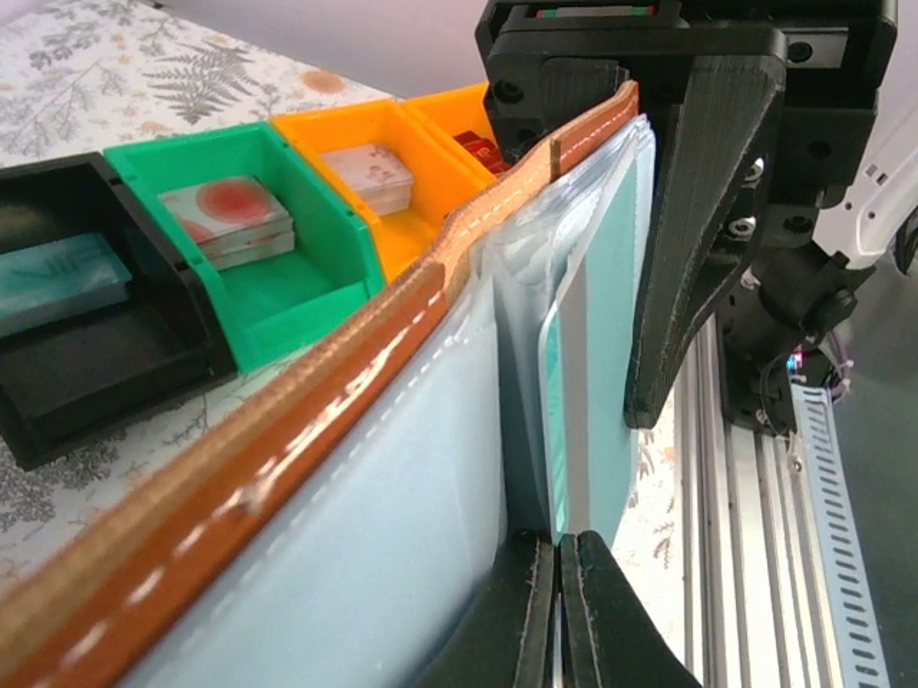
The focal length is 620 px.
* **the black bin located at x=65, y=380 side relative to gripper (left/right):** left
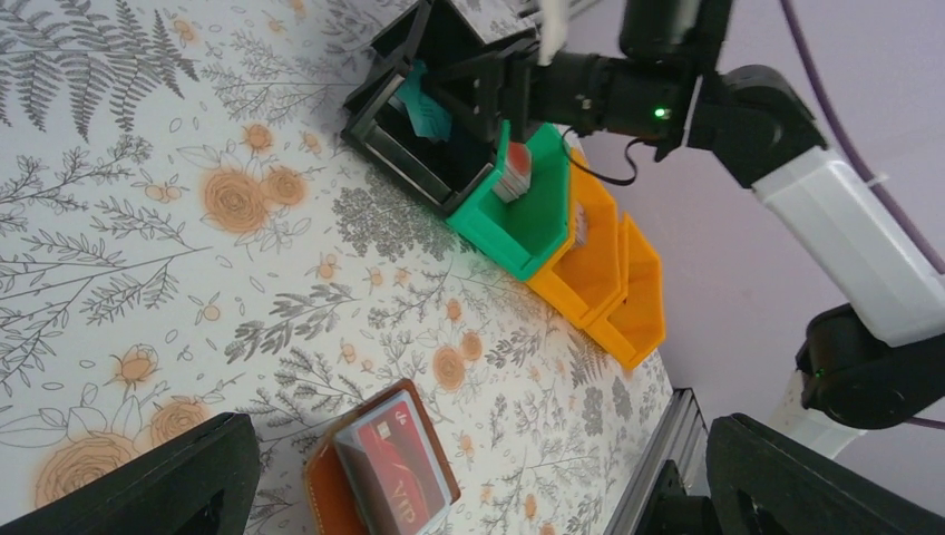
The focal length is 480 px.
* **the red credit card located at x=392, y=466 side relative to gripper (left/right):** left
